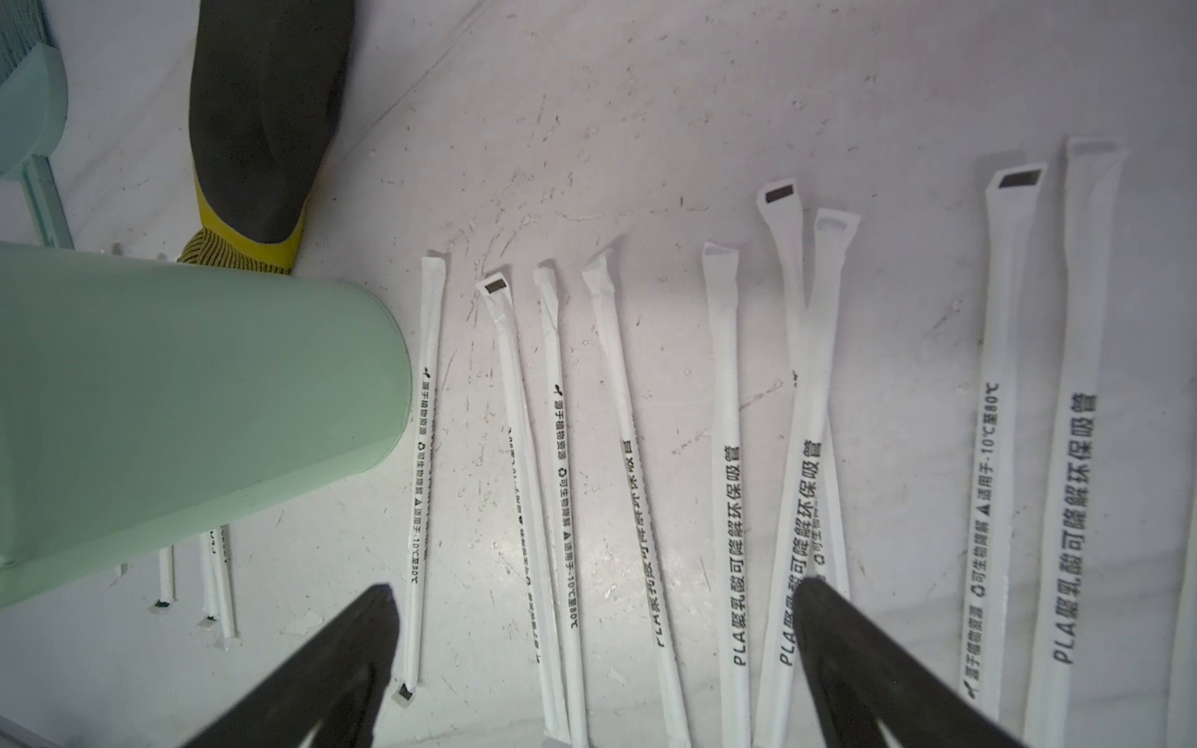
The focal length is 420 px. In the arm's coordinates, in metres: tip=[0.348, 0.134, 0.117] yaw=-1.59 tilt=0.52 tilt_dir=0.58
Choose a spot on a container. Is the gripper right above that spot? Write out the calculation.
Container: pixel (194, 401)
Going straight down, the gripper lands at: (661, 476)
Offset right in the picture ~ -0.136 m
Offset up in the picture ~ 0.037 m
Picture right, in the arm's axes = (cos(yaw), sin(yaw)) = (cos(-1.59), sin(-1.59)) = (-0.019, -1.000)
Picture up, in the arm's axes = (-sin(yaw), cos(yaw)) = (1.000, -0.019)
Move = offset right * picture right + offset up * picture up = -0.136 * (-0.019, -1.000) + 0.037 * (1.000, -0.019) = (0.040, 0.135) m
Target = tip + move = (0.348, 0.134) + (0.040, 0.135) = (0.388, 0.269) m
Distance to move = sqrt(0.040**2 + 0.135**2) = 0.141 m
Lined up (within 0.02 m)? 0.141 >= 0.02, so no
